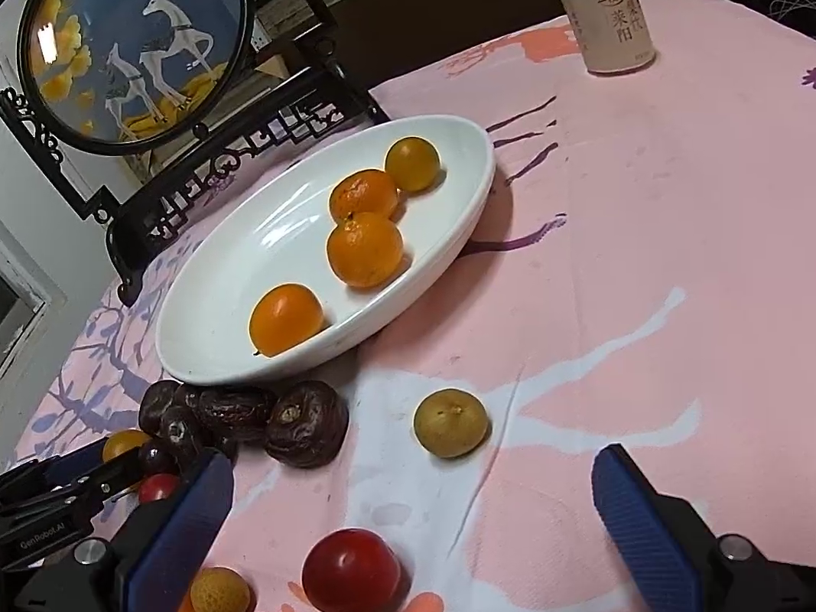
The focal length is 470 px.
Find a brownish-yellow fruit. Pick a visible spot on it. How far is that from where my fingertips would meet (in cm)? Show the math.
Where the fingertips would meet: pixel (419, 452), depth ~ 12.9 cm
Brownish-yellow fruit: pixel (451, 424), depth ~ 15.9 cm
Ahead = object depth - fingertip depth = 15.9 - 12.9 = 3.0 cm
Right of the fingertips ~ 1.1 cm
Down from the fingertips ~ -0.2 cm
Total distance = sqrt(ahead**2 + right**2 + down**2) = sqrt(3.0**2 + 1.1**2 + (-0.2)**2) = 3.2 cm
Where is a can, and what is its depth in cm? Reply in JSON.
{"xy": [610, 22], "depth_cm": 29.1}
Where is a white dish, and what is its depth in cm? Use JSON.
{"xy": [239, 282], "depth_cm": 34.7}
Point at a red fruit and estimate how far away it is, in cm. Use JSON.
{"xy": [352, 571], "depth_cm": 12.8}
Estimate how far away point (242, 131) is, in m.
0.50
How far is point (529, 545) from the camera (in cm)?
13.2
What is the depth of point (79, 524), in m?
0.17
